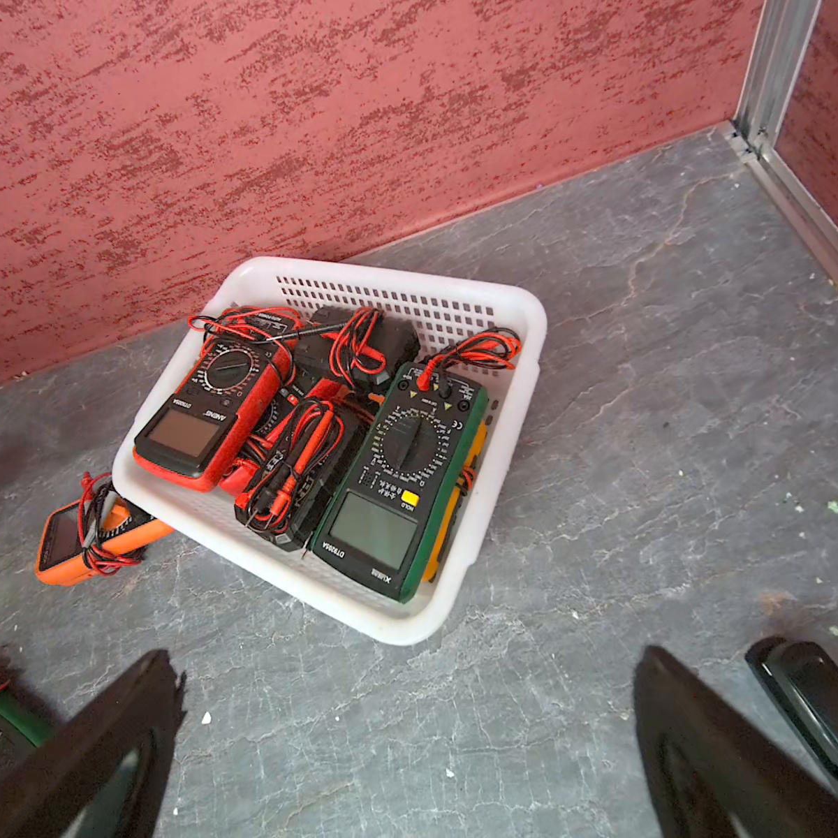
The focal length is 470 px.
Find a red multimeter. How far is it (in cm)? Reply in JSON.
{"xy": [189, 440], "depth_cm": 41.2}
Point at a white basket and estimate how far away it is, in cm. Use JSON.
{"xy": [450, 306], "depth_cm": 41.3}
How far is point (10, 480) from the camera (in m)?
0.654
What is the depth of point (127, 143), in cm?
50.3
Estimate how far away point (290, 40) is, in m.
0.441
